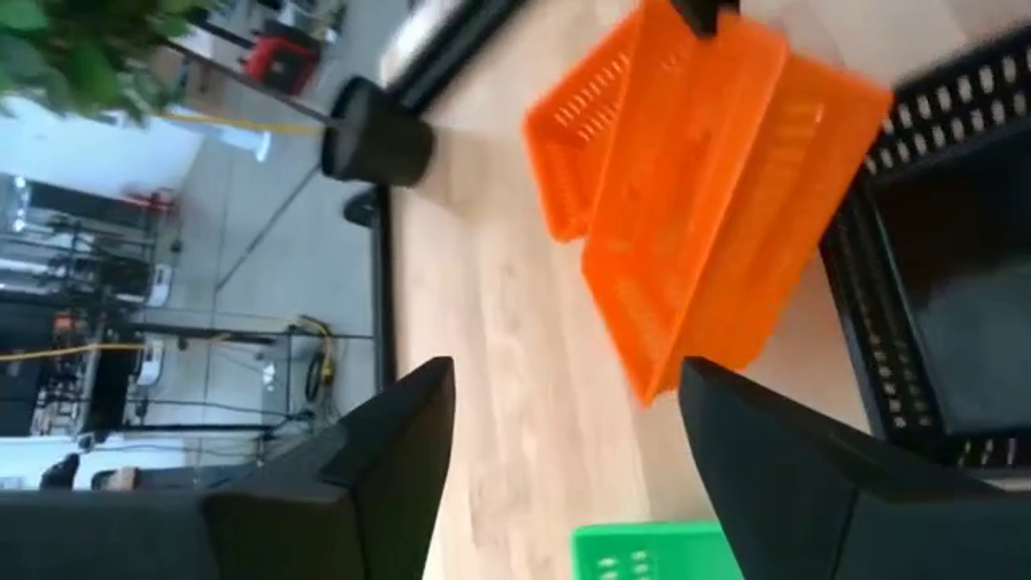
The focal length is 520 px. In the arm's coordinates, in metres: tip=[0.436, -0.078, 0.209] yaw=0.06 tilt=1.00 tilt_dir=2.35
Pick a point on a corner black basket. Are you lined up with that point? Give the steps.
Corner black basket: pixel (951, 153)
Spot straight below the gripper: (863, 435)
Error right in the image ~ 0.063 m
Error up in the image ~ 0.122 m
Image right, in the arm's axes = (cos(yaw), sin(yaw)) = (cos(0.06), sin(0.06)) = (0.998, 0.060)
Image up, in the arm's axes = (-sin(yaw), cos(yaw)) = (-0.060, 0.998)
Move = error right * image right + error up * image up = 0.063 * (0.998, 0.060) + 0.122 * (-0.060, 0.998) = (0.056, 0.126) m
Goal = tip + move = (0.436, -0.078) + (0.056, 0.126) = (0.492, 0.048) m
Distance to move = sqrt(0.056**2 + 0.126**2) = 0.138 m
Lined up (within 0.02 m)? 0.138 >= 0.02, so no
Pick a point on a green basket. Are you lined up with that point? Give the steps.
Green basket: pixel (635, 550)
Spot straight below the gripper: (863, 435)
Error right in the image ~ -0.124 m
Error up in the image ~ -0.059 m
Image right, in the arm's axes = (cos(yaw), sin(yaw)) = (cos(0.06), sin(0.06)) = (0.998, 0.060)
Image up, in the arm's axes = (-sin(yaw), cos(yaw)) = (-0.060, 0.998)
Move = error right * image right + error up * image up = -0.124 * (0.998, 0.060) + (-0.059) * (-0.060, 0.998) = (-0.120, -0.066) m
Goal = tip + move = (0.436, -0.078) + (-0.120, -0.066) = (0.316, -0.144) m
Distance to move = sqrt((-0.120)**2 + (-0.066)**2) = 0.137 m
Lined up (within 0.02 m)? 0.137 >= 0.02, so no
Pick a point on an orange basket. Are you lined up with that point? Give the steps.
Orange basket: pixel (703, 158)
Spot straight below the gripper: (863, 435)
Error right in the image ~ -0.025 m
Error up in the image ~ 0.132 m
Image right, in the arm's axes = (cos(yaw), sin(yaw)) = (cos(0.06), sin(0.06)) = (0.998, 0.060)
Image up, in the arm's axes = (-sin(yaw), cos(yaw)) = (-0.060, 0.998)
Move = error right * image right + error up * image up = -0.025 * (0.998, 0.060) + 0.132 * (-0.060, 0.998) = (-0.033, 0.130) m
Goal = tip + move = (0.436, -0.078) + (-0.033, 0.130) = (0.403, 0.052) m
Distance to move = sqrt((-0.033)**2 + 0.130**2) = 0.134 m
Lined up (within 0.02 m)? 0.134 >= 0.02, so no
